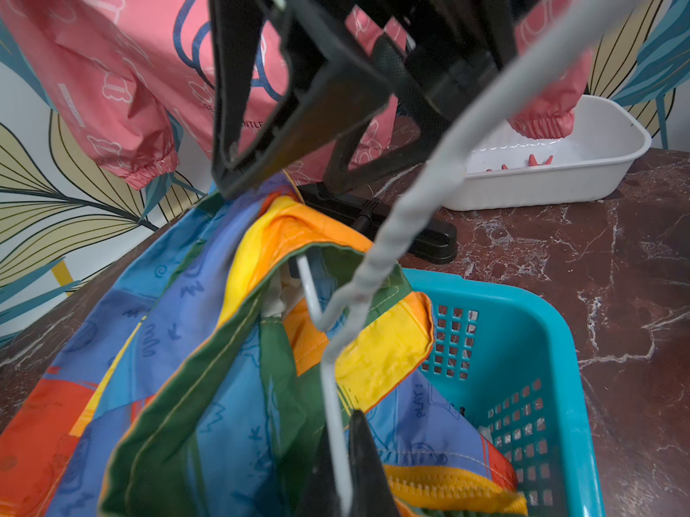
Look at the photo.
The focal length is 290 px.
**Question:** Has the spot at pixel (x=248, y=77) got more than 42 millimetres of space between it and the camera? (Y/N)
**Answer:** Y.

**Question:** the spot at pixel (x=507, y=433) vs the spot at pixel (x=50, y=294), which is further away
**Answer:** The spot at pixel (x=50, y=294).

**Question:** What distance separates the spot at pixel (x=85, y=170) from the camera? Give it in millimetres. Write numbers in words.
**Answer:** Four hundred sixty-eight millimetres.

